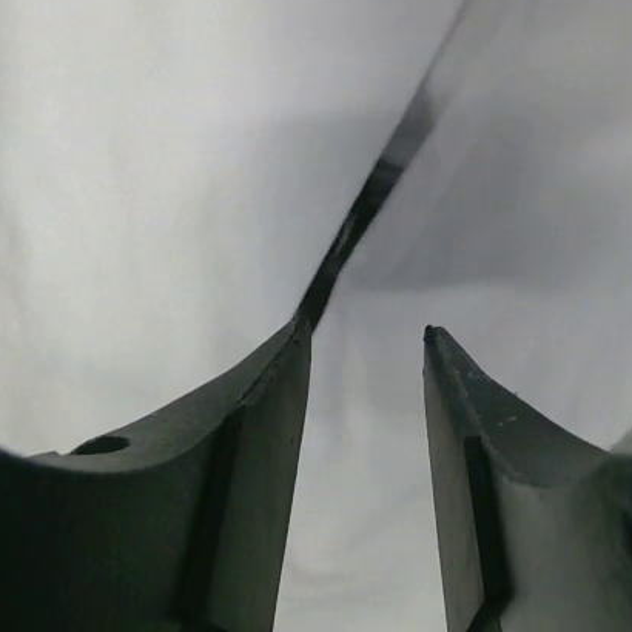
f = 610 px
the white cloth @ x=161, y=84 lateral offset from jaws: Left by 5.0 centimeters.
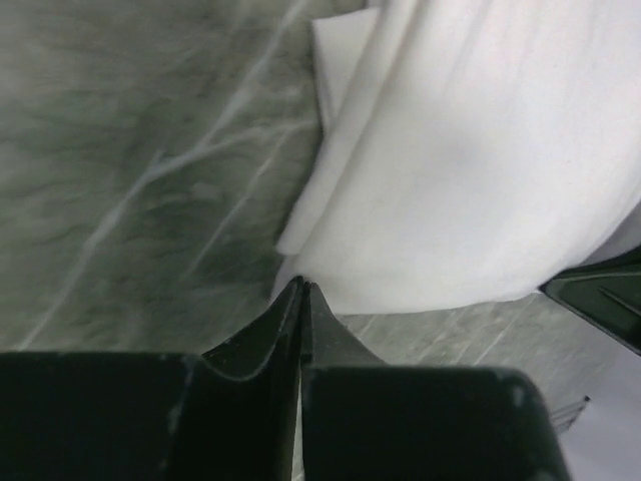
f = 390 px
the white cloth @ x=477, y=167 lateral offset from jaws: Right by 7.5 centimeters.
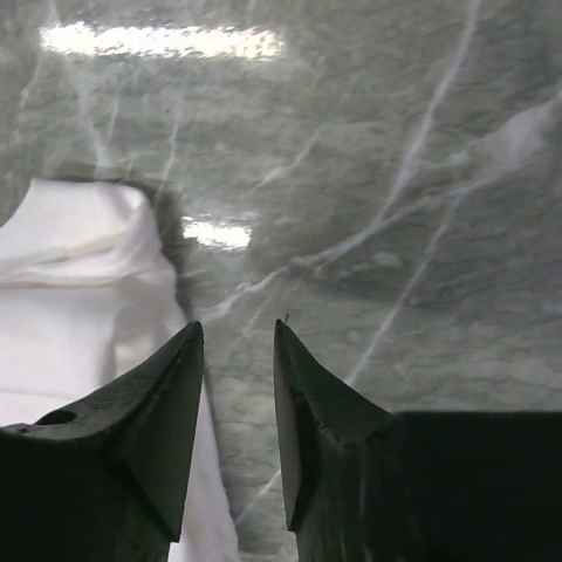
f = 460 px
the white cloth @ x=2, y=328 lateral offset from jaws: Left by 10.3 centimeters.
